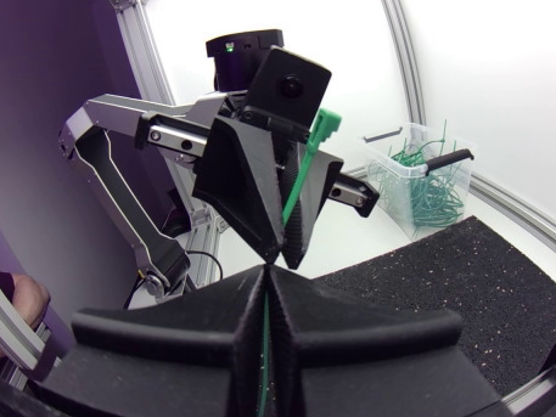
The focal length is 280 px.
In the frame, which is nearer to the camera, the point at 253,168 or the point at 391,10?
the point at 253,168

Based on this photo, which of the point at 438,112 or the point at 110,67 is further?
the point at 110,67

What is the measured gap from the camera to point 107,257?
148.2 cm

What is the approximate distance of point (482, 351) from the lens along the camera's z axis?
257mm

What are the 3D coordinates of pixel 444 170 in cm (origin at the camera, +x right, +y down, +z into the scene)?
(31.8, -6.9, 45.6)

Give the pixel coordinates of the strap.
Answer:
[299, 186]

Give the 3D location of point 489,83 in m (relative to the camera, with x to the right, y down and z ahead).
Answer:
(0.480, -0.274, 0.437)

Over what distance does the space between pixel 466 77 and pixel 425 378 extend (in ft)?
2.41

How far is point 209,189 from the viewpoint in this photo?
0.15 m

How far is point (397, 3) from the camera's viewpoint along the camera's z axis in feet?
1.95

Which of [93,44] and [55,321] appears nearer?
[55,321]

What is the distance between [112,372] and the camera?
0.03 metres

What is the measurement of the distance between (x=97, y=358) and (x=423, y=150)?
27.67 inches

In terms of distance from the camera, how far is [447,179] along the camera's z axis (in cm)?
46.3

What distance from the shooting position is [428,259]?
0.45 metres

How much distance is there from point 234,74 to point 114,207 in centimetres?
29.3

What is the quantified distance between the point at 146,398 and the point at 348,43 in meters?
0.85

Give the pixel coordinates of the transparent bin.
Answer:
[426, 175]

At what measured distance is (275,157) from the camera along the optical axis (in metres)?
0.17
